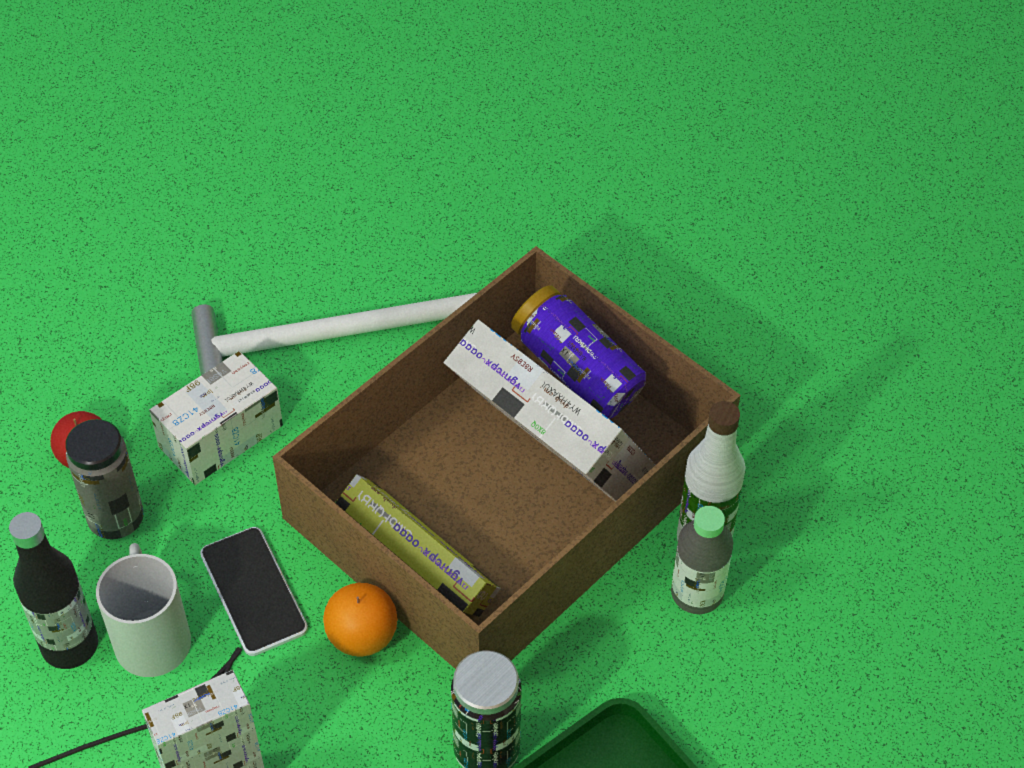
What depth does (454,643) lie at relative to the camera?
1.927 metres

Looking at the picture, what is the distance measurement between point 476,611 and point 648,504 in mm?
214

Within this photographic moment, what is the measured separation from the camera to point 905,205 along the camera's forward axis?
2355mm

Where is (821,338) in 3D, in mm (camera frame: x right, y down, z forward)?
(362, -53, 2231)

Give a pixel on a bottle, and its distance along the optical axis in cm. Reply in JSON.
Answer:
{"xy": [702, 562], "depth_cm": 193.0}

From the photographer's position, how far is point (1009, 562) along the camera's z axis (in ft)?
6.733

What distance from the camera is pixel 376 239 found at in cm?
231.7

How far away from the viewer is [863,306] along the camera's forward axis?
2260mm

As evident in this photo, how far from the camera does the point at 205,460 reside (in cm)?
208.6

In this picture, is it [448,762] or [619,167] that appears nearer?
[448,762]

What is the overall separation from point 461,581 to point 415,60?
825 millimetres

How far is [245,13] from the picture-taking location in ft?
8.370

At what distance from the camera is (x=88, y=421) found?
1972 mm

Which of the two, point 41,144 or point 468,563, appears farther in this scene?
point 41,144

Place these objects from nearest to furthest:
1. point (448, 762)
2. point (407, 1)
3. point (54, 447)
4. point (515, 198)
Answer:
point (448, 762), point (54, 447), point (515, 198), point (407, 1)

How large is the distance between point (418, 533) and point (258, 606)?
18.5 centimetres

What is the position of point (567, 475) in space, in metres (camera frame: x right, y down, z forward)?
(0.062, 0.101, 2.111)

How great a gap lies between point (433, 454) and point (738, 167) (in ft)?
1.887
